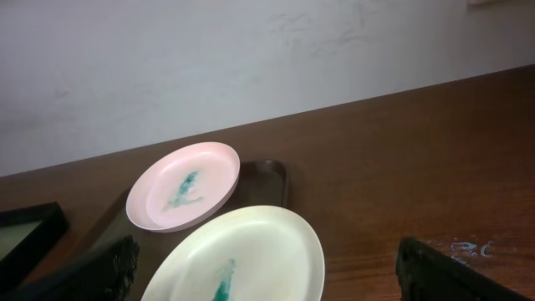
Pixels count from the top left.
**to get to the plate seen at [249, 257], which way does the gripper go and how far on each axis**
Left by 0.018 m, down by 0.155 m, forward by 0.144 m.

